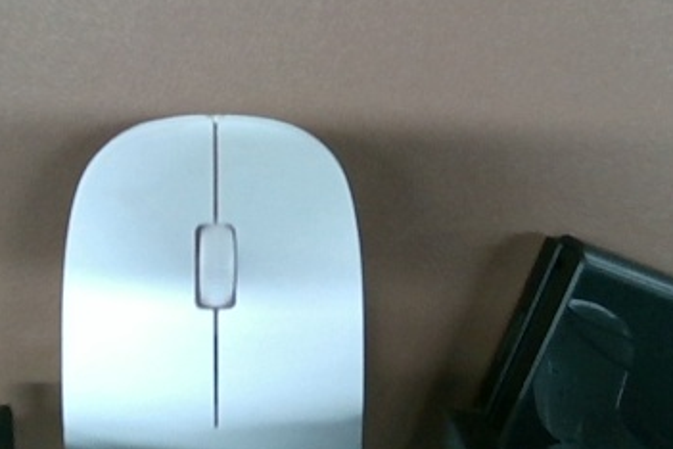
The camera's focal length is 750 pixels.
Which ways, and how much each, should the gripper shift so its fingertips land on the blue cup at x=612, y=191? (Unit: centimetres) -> Not in frame
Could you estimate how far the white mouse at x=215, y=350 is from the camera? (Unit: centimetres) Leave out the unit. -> 14.2
